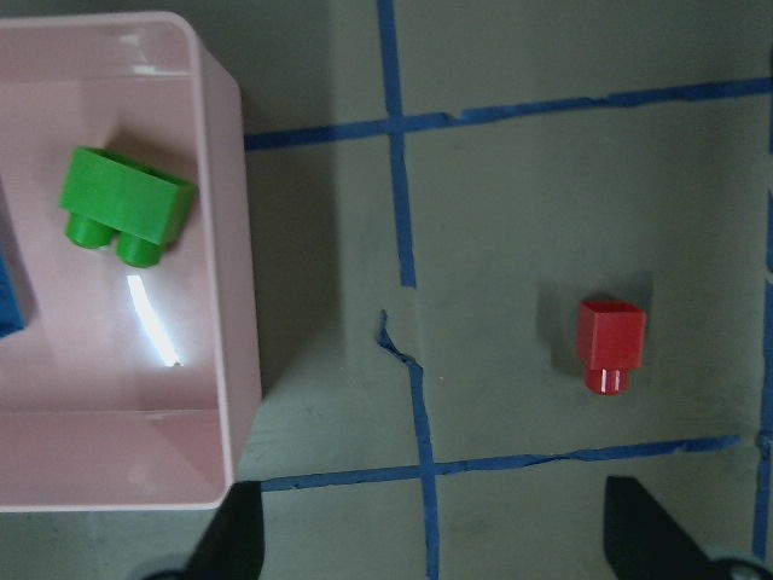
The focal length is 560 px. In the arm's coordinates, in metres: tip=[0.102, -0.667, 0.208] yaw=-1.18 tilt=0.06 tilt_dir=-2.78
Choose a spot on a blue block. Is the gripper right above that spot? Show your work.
Blue block: pixel (12, 320)
Where the gripper would land: (408, 324)
Error right in the image ≈ -0.254 m
Error up in the image ≈ 0.011 m
Image right, in the arm's axes = (cos(yaw), sin(yaw)) = (cos(-1.18), sin(-1.18)) = (0.381, -0.925)
Image up, in the arm's axes = (-sin(yaw), cos(yaw)) = (0.925, 0.381)
Move = error right * image right + error up * image up = -0.254 * (0.381, -0.925) + 0.011 * (0.925, 0.381) = (-0.087, 0.239) m
Target = tip + move = (0.102, -0.667) + (-0.087, 0.239) = (0.015, -0.428) m
Length of the move = sqrt((-0.087)^2 + 0.239^2) = 0.254 m
Lined up (within 0.02 m)? 0.254 >= 0.02, so no
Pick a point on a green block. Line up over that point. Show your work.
Green block: pixel (114, 193)
Where the gripper would land: (408, 324)
Error right in the image ≈ -0.164 m
Error up in the image ≈ 0.088 m
Image right, in the arm's axes = (cos(yaw), sin(yaw)) = (cos(-1.18), sin(-1.18)) = (0.381, -0.925)
Image up, in the arm's axes = (-sin(yaw), cos(yaw)) = (0.925, 0.381)
Move = error right * image right + error up * image up = -0.164 * (0.381, -0.925) + 0.088 * (0.925, 0.381) = (0.019, 0.185) m
Target = tip + move = (0.102, -0.667) + (0.019, 0.185) = (0.121, -0.482) m
Length of the move = sqrt(0.019^2 + 0.185^2) = 0.186 m
Already lined up (within 0.02 m)? 0.186 >= 0.02, so no
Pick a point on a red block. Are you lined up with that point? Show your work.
Red block: pixel (610, 329)
Where the gripper would land: (408, 324)
Error right in the image ≈ 0.120 m
Error up in the image ≈ 0.002 m
Image right, in the arm's axes = (cos(yaw), sin(yaw)) = (cos(-1.18), sin(-1.18)) = (0.381, -0.925)
Image up, in the arm's axes = (-sin(yaw), cos(yaw)) = (0.925, 0.381)
Move = error right * image right + error up * image up = 0.120 * (0.381, -0.925) + 0.002 * (0.925, 0.381) = (0.048, -0.110) m
Target = tip + move = (0.102, -0.667) + (0.048, -0.110) = (0.150, -0.777) m
Length of the move = sqrt(0.048^2 + (-0.110)^2) = 0.120 m
Lined up (within 0.02 m)? 0.120 >= 0.02, so no
